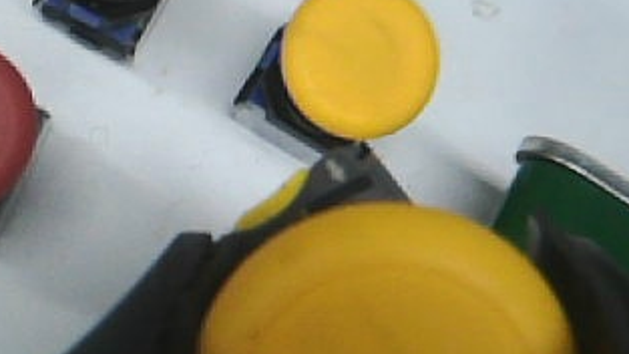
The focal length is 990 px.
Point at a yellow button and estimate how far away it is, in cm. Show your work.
Position in the image: (360, 47)
Endpoints: (284, 58), (437, 58)
Span in the image = 437 − 284 = 153 px
Real span ≈ 3.6 cm
Distance = focal length × real span ÷ span in the image = 990 × 3.6 ÷ 153 = 23.3 cm
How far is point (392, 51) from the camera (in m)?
0.231
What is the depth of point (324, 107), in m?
0.225
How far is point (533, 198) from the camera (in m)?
0.243
